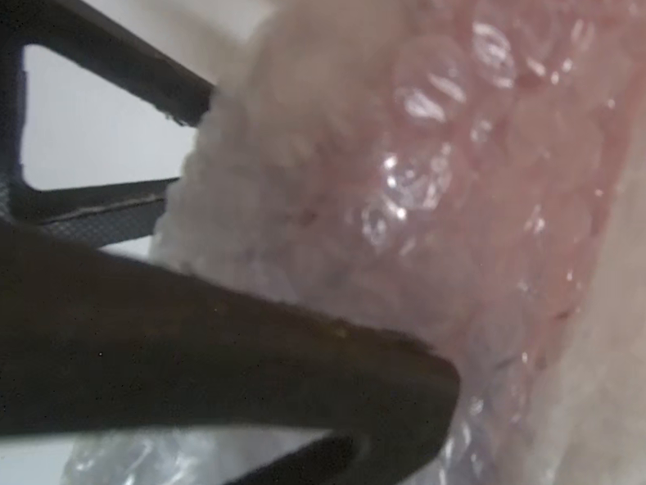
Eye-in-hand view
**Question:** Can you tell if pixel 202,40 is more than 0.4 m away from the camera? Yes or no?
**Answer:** No

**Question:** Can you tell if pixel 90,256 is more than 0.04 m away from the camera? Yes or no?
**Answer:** Yes

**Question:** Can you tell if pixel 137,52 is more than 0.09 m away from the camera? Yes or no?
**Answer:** Yes

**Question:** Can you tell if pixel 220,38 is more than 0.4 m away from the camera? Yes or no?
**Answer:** No

